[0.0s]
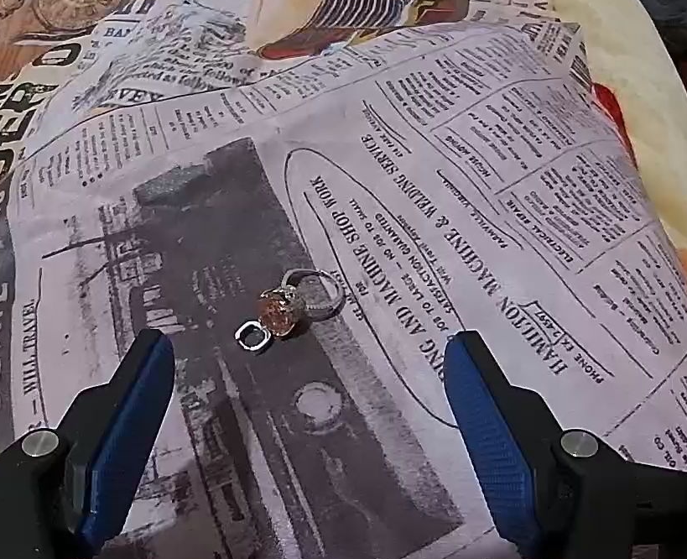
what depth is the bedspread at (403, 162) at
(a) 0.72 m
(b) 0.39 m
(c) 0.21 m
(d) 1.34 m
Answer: (c) 0.21 m
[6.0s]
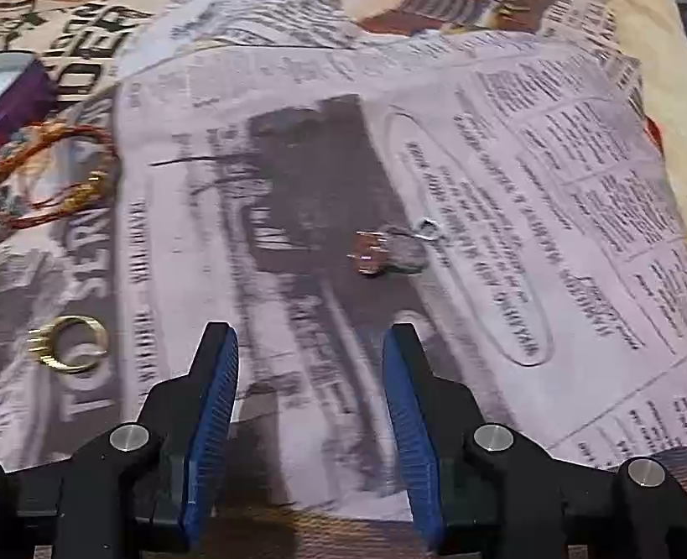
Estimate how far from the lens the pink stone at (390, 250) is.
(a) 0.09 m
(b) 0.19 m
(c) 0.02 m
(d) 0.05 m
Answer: (b) 0.19 m
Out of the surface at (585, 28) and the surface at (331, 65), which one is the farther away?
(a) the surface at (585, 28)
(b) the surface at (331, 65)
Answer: (a) the surface at (585, 28)
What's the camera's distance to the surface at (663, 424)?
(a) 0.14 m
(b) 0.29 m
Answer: (a) 0.14 m
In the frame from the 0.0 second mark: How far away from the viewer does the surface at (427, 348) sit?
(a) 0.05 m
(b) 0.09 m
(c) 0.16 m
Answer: (c) 0.16 m
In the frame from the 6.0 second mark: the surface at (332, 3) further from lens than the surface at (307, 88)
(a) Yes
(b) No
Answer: (a) Yes
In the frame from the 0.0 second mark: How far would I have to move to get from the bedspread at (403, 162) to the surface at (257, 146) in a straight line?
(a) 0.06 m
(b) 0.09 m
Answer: (a) 0.06 m
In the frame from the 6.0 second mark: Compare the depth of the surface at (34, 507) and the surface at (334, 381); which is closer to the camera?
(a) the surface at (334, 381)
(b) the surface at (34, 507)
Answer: (b) the surface at (34, 507)
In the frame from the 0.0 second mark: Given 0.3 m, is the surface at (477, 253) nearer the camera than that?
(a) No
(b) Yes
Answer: (b) Yes
